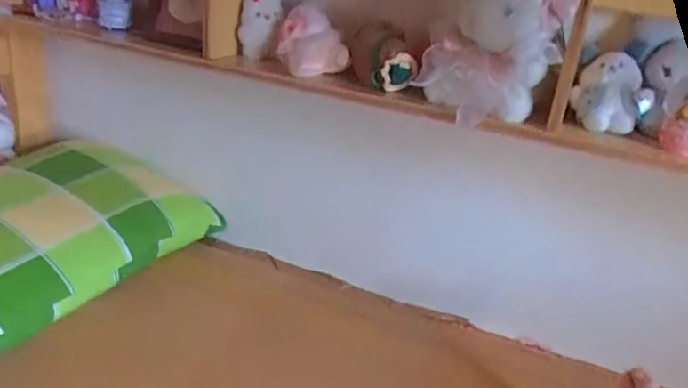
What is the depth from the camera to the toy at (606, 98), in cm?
70.2
